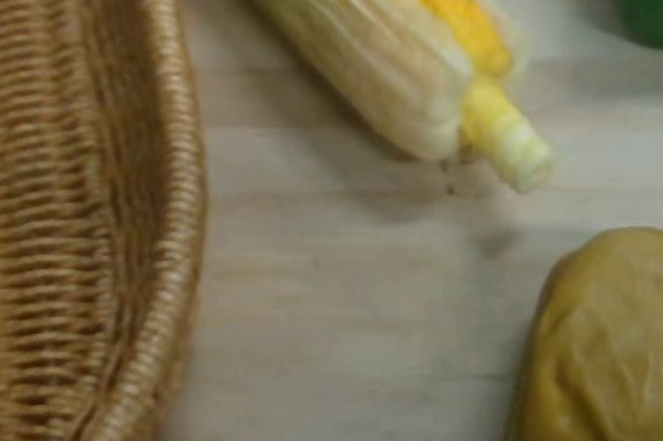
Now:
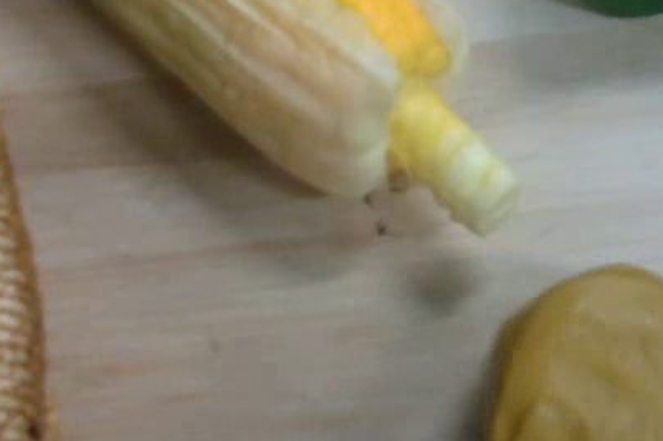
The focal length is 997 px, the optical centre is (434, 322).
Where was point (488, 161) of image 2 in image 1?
[531, 137]
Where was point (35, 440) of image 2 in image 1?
[195, 278]
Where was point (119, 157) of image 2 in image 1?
[264, 121]
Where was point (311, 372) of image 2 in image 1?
[385, 290]
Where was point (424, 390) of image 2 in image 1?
[468, 312]
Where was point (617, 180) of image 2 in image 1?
[637, 171]
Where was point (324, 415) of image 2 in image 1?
[391, 322]
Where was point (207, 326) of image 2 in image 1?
[313, 248]
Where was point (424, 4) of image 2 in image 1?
[496, 20]
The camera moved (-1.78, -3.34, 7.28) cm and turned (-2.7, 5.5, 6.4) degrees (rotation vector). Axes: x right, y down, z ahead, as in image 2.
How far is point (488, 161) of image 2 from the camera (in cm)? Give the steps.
In image 1: (531, 137)
Lens distortion: small
Corrected for the turn = (531, 137) rotated by (2.7, -5.5, -6.4) degrees = (412, 84)
Parallax in y = 84 - 161 = -77 px
Pixels from centre = 84 - 322 = -238 px
Depth = (focal length × move down - pixels from centre × move ahead) / parallax = (997 × (-3.34) - (-238) × 7.28) / (-77) = (-3329.98 - (-1732.64)) / (-77) = -1597.34 / (-77) = 20.7 cm
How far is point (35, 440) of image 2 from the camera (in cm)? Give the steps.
In image 1: (195, 278)
Lens distortion: small
Corrected for the turn = (195, 278) rotated by (2.7, -5.5, -6.4) degrees = (84, 262)
Parallax in y = 262 - 440 = -178 px
Pixels from centre = 262 - 322 = -60 px
Depth = (focal length × move down - pixels from centre × move ahead) / parallax = (997 × (-3.34) - (-60) × 7.28) / (-178) = (-3329.98 - (-436.8)) / (-178) = -2893.18 / (-178) = 16.3 cm
